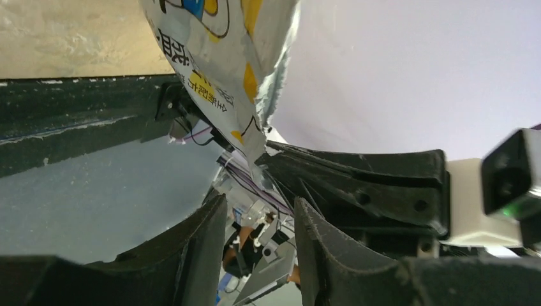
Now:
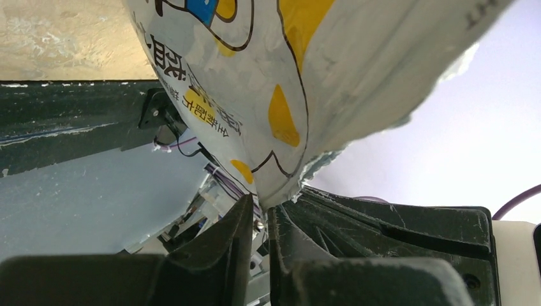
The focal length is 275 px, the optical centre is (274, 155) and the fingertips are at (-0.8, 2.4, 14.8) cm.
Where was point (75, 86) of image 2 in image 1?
[100, 81]
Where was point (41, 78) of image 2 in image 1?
[72, 75]
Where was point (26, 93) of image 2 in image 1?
[61, 88]
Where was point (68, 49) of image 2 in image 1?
[94, 47]
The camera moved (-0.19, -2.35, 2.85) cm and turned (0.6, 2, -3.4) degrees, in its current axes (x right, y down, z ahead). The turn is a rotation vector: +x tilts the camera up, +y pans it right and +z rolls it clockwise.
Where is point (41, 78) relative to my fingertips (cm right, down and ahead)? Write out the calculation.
Same point in image 1: (72, 75)
Lens distortion: small
With the camera's turn undone = (72, 75) rotated by (-0.6, -2, 3.4) degrees = (63, 64)
Parallax in x = 63 − 41 = 22 px
Pixels from centre = 63 − 274 = -211 px
Depth = (focal length × move right − pixels from centre × move ahead) / parallax = (275 × (-0.19) − (-211) × 2.85) / 22 = (-52.25 − (-601.35)) / 22 = 549.1 / 22 = 25.0 cm
Right of the camera ≈ -21.6 cm
Down from the camera ≈ -7.1 cm
Offset = (right, down, depth) − fingertips = (-21.6, -7.1, 25.0) − (-0.8, 2.4, 14.8) = (-20.8, -9.5, 10.2) cm
Between the fingers? no
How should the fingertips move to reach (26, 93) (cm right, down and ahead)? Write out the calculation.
Same point in image 1: (61, 88)
Lens distortion: small
With the camera's turn undone = (61, 88) rotated by (-0.6, -2, 3.4) degrees = (50, 76)
Parallax in x = 50 − 26 = 24 px
Pixels from centre = 50 − 274 = -224 px
Depth = (focal length × move right − pixels from centre × move ahead) / parallax = (275 × (-0.19) − (-224) × 2.85) / 24 = (-52.25 − (-638.4)) / 24 = 586.15 / 24 = 24.4 cm
Right of the camera ≈ -22.4 cm
Down from the camera ≈ -5.6 cm
Offset = (right, down, depth) − fingertips = (-22.4, -5.6, 24.4) − (-0.8, 2.4, 14.8) = (-21.6, -8.0, 9.6) cm
Between the fingers? no
